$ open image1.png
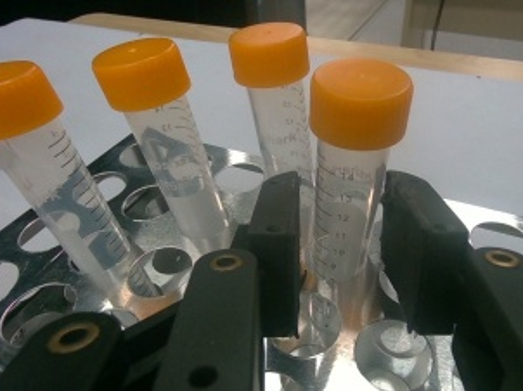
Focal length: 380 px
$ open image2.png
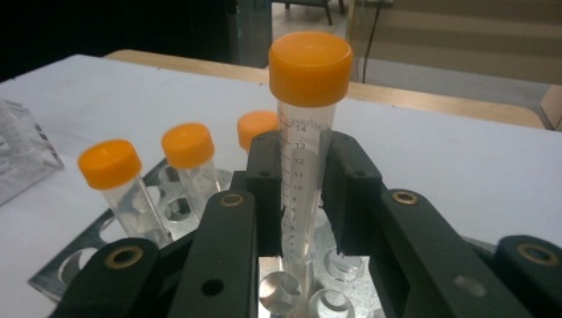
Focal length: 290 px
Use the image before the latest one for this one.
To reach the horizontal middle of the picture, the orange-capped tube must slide left.
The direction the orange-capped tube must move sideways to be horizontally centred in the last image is right.
